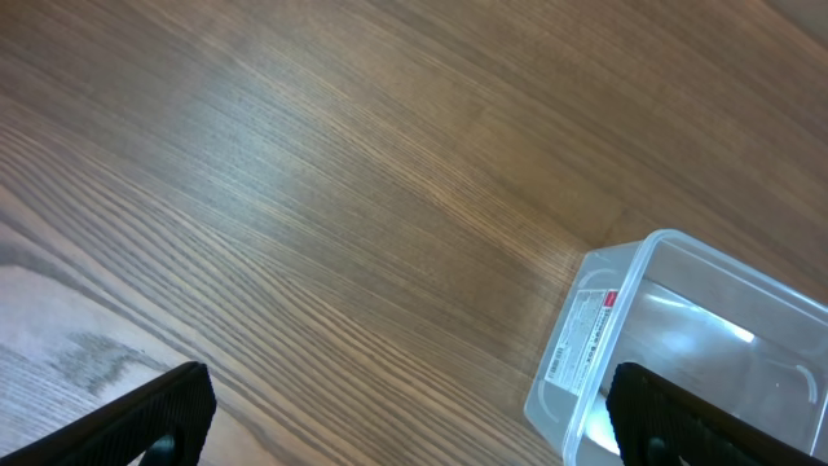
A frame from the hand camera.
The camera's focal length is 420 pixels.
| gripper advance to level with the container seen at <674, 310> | 25.0 cm. |
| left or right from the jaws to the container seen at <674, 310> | Right. |
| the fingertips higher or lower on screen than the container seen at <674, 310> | Lower. |
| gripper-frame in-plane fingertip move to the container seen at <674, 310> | Right 24.4 cm and down 16.4 cm. |
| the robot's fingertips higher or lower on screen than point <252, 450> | Higher. |
